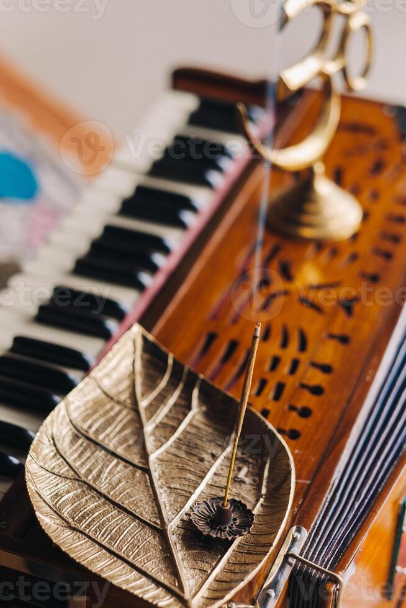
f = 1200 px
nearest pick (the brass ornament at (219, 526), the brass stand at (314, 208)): The brass ornament
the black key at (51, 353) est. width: 0.4 inches
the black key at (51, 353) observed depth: 27.4 inches
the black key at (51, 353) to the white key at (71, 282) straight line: 2.9 inches
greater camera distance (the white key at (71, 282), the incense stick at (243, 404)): The white key
